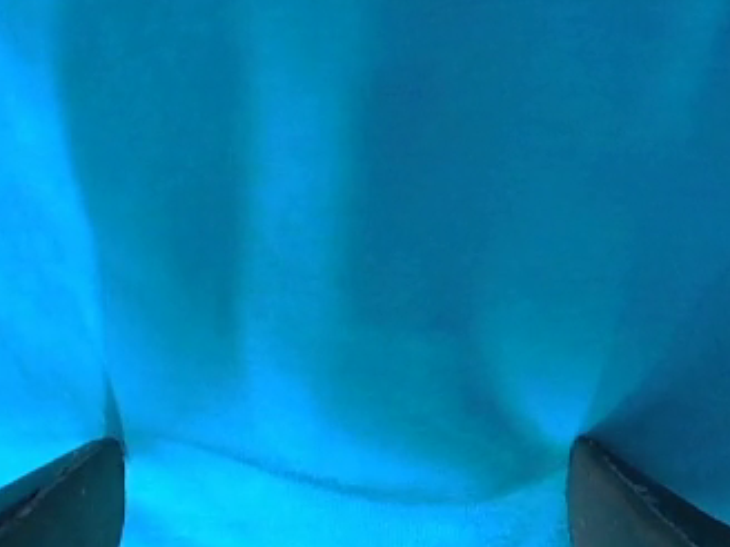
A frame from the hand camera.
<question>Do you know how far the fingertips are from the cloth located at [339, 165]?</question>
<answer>5.4 cm</answer>
